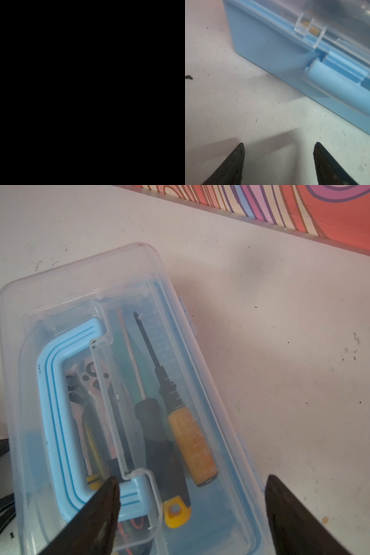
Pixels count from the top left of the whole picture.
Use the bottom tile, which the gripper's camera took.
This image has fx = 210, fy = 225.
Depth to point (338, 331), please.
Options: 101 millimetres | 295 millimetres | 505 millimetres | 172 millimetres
295 millimetres
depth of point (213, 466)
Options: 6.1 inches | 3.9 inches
6.1 inches
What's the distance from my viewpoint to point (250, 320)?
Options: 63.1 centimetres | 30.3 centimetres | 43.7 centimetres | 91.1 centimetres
30.3 centimetres
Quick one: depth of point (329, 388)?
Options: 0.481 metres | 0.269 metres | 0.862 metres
0.269 metres
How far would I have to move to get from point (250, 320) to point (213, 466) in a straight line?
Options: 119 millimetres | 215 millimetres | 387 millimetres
215 millimetres
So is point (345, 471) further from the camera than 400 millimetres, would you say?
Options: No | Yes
No
